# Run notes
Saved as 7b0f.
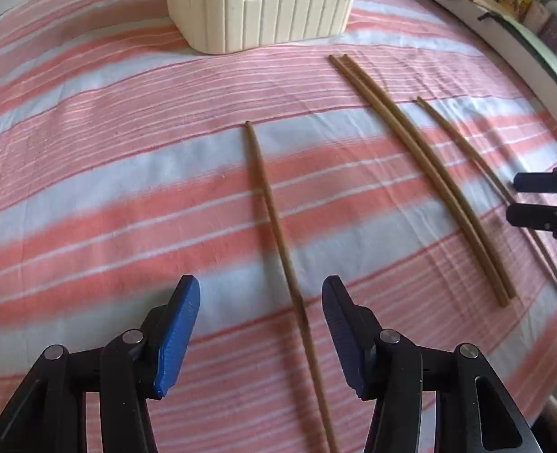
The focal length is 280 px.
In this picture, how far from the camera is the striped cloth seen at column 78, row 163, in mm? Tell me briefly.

About 137 millimetres.

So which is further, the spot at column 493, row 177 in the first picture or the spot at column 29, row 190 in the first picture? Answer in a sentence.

The spot at column 493, row 177 in the first picture, it's more distant.

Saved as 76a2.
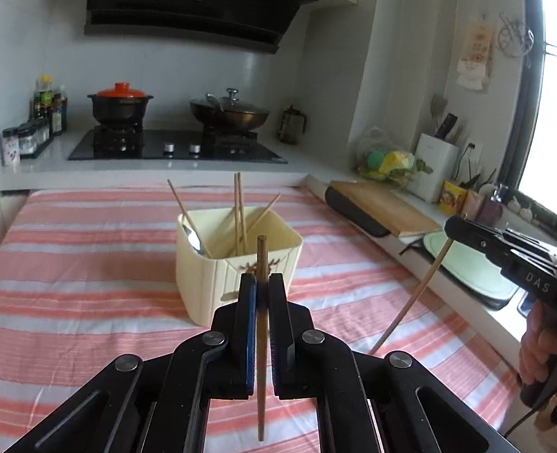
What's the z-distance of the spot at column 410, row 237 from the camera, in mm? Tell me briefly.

Looks like 639 millimetres.

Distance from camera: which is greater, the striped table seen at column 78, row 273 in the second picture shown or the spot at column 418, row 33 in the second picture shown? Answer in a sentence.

It's the spot at column 418, row 33 in the second picture shown.

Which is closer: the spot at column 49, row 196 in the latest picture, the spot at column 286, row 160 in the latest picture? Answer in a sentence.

Pretty sure it's the spot at column 49, row 196 in the latest picture.

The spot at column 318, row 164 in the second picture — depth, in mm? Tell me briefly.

Somewhere near 1091 millimetres.

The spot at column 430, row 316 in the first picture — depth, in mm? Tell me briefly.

Looks like 132 millimetres.

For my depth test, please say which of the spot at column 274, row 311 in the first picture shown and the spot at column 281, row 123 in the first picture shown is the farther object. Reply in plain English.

The spot at column 281, row 123 in the first picture shown, I'd say.

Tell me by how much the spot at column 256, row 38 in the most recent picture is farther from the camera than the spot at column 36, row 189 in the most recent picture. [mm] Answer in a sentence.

The spot at column 256, row 38 in the most recent picture is farther by 507 millimetres.

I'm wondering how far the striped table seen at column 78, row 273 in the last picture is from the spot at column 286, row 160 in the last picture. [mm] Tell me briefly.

Approximately 790 millimetres.

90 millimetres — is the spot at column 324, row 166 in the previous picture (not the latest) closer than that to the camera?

no

